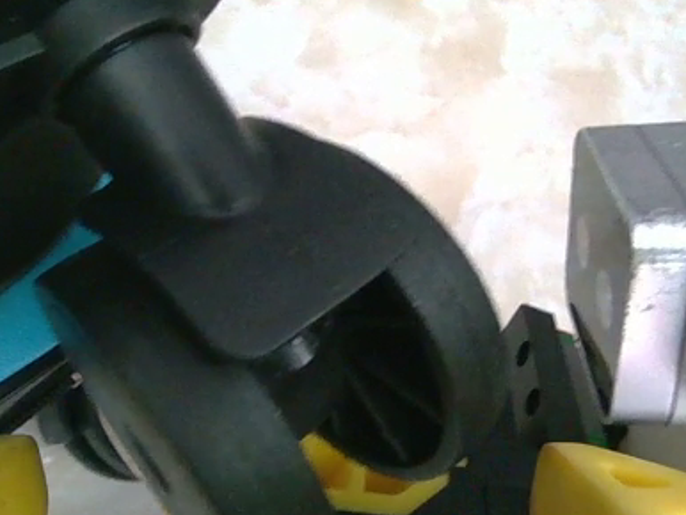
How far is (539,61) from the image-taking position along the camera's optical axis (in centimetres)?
38.0

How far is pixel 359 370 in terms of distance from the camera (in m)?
0.101

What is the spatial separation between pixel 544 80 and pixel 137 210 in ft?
1.110

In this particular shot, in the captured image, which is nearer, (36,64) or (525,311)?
(36,64)

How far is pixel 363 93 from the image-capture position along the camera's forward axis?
324 mm

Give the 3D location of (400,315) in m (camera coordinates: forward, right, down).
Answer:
(0.088, 0.007, 0.007)

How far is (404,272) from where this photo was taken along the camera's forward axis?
0.082 metres

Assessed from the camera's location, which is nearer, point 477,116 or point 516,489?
point 516,489

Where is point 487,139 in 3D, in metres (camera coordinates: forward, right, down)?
(0.352, 0.071, -0.059)

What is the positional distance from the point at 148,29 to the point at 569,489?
0.074m

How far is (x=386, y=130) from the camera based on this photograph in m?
0.326

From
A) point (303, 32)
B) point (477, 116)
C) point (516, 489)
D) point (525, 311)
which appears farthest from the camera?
point (477, 116)

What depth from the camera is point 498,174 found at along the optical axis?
0.350 metres

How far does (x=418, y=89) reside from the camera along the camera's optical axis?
0.339 m

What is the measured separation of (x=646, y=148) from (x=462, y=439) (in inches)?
2.34

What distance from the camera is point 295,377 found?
9.2cm

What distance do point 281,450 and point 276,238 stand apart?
2.3cm
